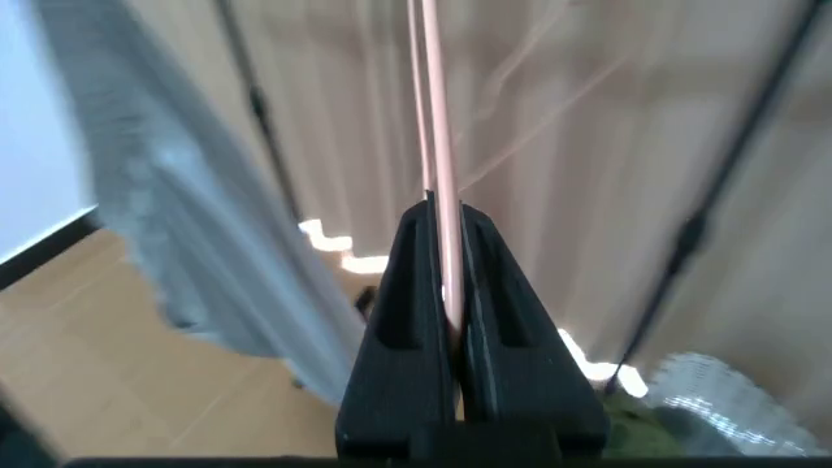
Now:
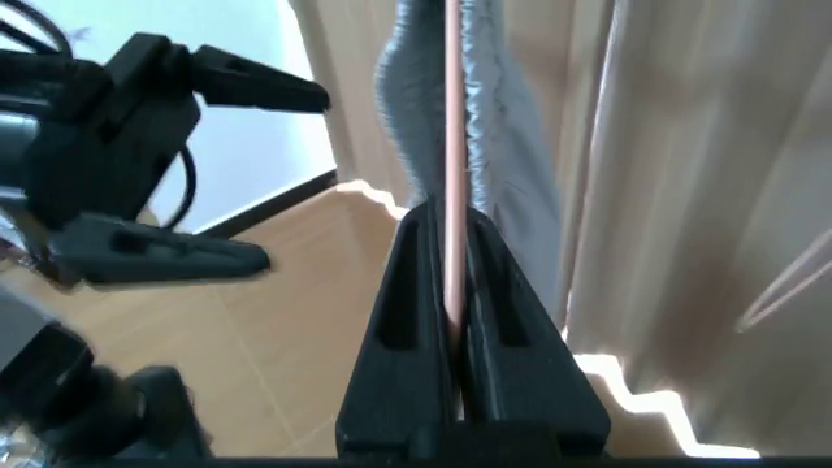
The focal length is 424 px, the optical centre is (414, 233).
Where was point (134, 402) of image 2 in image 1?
out of view
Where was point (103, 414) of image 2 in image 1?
out of view
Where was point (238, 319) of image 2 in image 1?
[84, 339]
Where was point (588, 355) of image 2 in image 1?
hidden
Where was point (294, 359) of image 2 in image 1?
[160, 363]
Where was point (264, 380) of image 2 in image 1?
[129, 392]
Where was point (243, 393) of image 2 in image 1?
[107, 412]
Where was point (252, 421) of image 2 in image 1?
[124, 436]
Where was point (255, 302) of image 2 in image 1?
[102, 317]
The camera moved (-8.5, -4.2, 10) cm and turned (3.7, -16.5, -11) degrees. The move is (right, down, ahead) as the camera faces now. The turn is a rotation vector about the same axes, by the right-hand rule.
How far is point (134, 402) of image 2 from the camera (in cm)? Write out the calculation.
Same point in image 1: out of view, so can't triangulate
Estimated depth ≈ 46.5 cm
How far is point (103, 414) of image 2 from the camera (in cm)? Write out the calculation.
Same point in image 1: out of view, so can't triangulate
Estimated depth ≈ 42.5 cm
